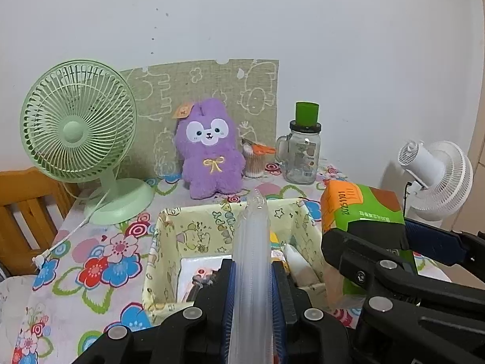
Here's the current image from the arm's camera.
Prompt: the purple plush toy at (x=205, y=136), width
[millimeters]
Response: 122 mm

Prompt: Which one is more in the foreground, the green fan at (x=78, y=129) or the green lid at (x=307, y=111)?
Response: the green fan

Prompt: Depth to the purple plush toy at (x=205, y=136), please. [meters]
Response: 0.492 m

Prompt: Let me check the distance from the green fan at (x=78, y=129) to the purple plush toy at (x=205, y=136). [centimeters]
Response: 26.4 cm

